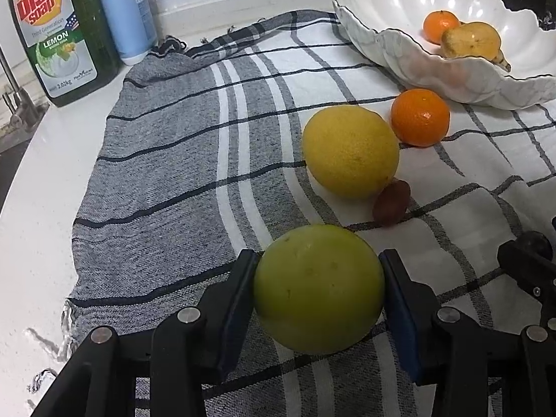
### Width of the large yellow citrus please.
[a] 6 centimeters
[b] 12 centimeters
a

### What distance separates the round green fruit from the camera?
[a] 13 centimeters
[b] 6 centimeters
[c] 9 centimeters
c

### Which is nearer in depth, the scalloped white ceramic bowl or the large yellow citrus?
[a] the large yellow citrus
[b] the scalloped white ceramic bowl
a

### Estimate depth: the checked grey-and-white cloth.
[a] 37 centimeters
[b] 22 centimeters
b

